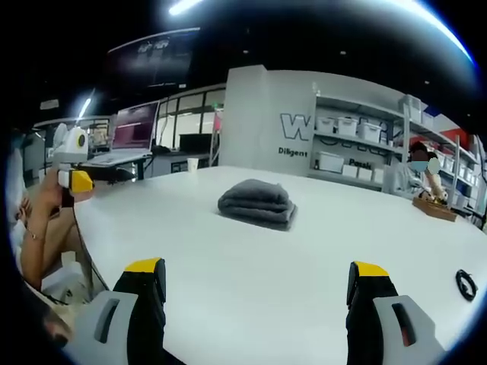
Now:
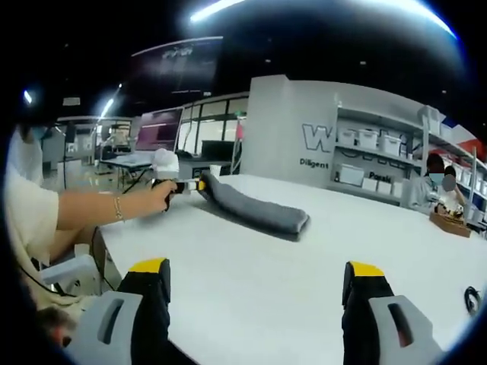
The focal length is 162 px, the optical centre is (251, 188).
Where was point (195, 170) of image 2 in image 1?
[174, 165]
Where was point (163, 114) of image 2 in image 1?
[139, 110]
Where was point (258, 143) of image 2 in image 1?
[236, 134]
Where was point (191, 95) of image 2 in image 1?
[166, 88]
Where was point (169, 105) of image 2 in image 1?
[145, 100]
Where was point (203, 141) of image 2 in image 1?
[181, 135]
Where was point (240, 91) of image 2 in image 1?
[216, 83]
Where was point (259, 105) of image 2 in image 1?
[236, 96]
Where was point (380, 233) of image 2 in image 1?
[364, 218]
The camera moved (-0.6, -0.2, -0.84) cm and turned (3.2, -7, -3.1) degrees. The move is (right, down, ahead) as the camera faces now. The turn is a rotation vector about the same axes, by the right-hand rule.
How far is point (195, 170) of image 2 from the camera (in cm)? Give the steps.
Same point in image 1: (174, 165)
Lens distortion: too large to triangulate
Depth by eye ≈ 241.4 cm
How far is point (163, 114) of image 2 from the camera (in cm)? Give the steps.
Same point in image 1: (139, 110)
Lens distortion: too large to triangulate
Depth by eye ≈ 66.3 cm
